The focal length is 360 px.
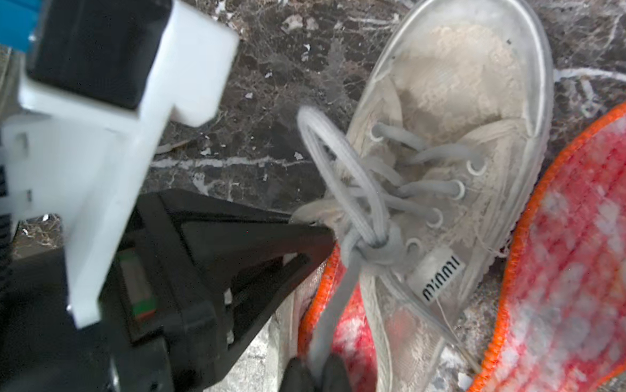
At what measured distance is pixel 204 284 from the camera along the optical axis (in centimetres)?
11.9

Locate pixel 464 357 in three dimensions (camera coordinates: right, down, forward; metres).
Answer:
(0.084, 0.082, 0.206)

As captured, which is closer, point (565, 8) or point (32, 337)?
point (32, 337)

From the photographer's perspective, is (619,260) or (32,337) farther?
(619,260)

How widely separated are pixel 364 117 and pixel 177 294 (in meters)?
0.117

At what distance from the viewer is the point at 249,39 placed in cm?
26.7

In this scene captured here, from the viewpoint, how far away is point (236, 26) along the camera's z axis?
27.2 cm

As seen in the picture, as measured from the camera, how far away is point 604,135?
18.7 centimetres

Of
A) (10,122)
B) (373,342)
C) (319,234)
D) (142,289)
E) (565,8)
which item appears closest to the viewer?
(10,122)

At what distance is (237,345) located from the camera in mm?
155

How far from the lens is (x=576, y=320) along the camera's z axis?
0.169 meters

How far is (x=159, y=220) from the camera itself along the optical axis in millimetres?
138

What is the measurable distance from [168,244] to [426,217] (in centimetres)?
10.7

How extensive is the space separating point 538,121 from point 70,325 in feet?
0.652

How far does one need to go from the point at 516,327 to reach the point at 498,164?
7.9 centimetres

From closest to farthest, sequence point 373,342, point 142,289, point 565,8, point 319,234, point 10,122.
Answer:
point 10,122 < point 142,289 < point 373,342 < point 319,234 < point 565,8

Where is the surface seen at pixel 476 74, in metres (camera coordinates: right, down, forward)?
(0.081, -0.057, 0.176)

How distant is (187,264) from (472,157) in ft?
0.420

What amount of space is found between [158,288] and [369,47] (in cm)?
19.3

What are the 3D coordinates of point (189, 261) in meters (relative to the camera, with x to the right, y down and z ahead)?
(-0.042, 0.020, 0.124)

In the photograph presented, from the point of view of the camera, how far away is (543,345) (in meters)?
0.175

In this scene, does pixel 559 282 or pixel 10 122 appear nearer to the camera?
pixel 10 122

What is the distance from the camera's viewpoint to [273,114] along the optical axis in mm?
255
